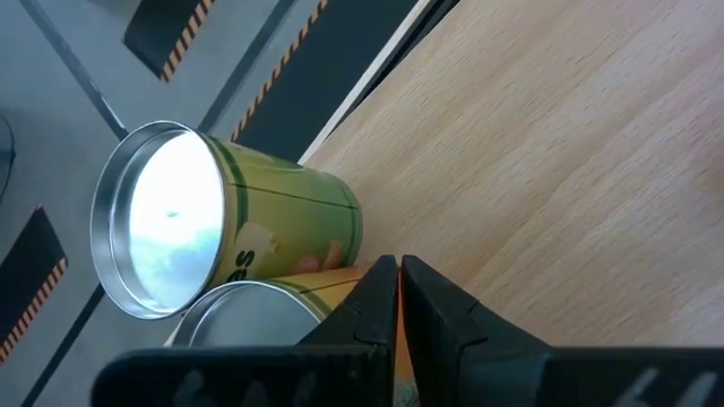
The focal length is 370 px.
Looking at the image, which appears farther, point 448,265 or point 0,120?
point 0,120

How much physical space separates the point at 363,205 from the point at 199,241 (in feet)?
0.324

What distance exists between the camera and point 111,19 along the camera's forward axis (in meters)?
2.010

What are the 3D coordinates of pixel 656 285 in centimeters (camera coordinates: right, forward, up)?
(11.6, 14.4, -3.1)

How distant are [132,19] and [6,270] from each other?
1793 mm

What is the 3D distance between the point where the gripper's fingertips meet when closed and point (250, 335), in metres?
0.055

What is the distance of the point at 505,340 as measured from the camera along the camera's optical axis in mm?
59

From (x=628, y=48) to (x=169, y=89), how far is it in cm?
198.3

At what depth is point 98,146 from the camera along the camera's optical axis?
1.985 meters

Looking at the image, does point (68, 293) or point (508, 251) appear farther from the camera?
point (68, 293)

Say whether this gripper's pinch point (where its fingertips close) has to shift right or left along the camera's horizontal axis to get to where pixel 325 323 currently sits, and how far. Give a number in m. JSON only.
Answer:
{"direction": "left", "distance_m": 0.017}

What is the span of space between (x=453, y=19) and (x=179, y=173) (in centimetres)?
15.2

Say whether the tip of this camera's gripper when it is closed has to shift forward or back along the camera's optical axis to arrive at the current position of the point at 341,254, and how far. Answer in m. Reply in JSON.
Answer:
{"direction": "forward", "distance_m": 0.073}

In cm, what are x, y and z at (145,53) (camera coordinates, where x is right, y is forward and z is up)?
(-112.5, 185.5, 78.5)

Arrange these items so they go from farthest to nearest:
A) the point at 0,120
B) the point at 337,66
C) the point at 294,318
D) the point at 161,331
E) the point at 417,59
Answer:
the point at 0,120
the point at 161,331
the point at 337,66
the point at 417,59
the point at 294,318

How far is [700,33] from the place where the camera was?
0.476 ft

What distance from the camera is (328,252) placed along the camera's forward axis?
0.171 m

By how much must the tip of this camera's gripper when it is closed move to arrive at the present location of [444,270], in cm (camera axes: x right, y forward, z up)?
(2.9, 7.0, -1.2)

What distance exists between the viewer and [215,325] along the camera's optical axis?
0.412 ft

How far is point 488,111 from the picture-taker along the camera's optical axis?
177 millimetres

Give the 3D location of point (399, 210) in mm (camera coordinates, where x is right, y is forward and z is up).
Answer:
(18, 192, -2)

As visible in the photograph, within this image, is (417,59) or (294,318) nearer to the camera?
(294,318)

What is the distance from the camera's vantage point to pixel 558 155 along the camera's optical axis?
163mm

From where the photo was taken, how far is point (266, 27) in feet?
4.976

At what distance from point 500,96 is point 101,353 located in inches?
91.39

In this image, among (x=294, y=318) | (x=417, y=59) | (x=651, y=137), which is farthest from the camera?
(x=417, y=59)
